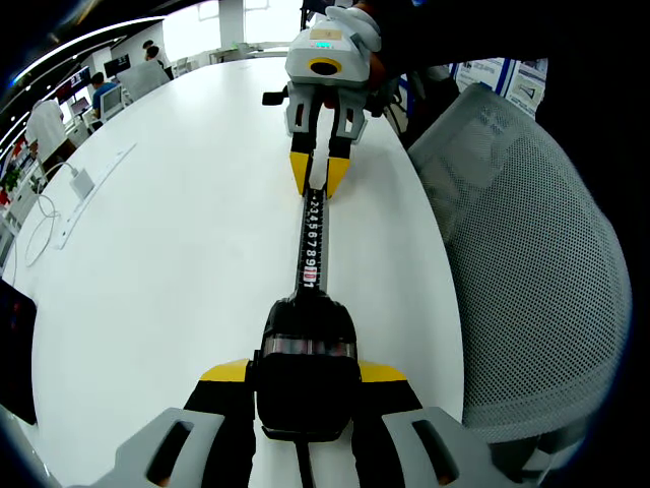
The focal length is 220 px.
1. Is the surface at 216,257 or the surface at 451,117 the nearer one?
Weighing the surface at 216,257 against the surface at 451,117 for camera distance, the nearer is the surface at 216,257.
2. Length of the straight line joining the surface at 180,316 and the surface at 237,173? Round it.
Straight-line distance, the surface at 180,316 to the surface at 237,173: 8 inches.
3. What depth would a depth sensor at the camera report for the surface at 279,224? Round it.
The surface at 279,224 appears at a camera distance of 9 inches.
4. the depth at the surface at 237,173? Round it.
Looking through the camera, the surface at 237,173 is about 10 inches away.
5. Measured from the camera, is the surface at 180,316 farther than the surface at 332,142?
nope
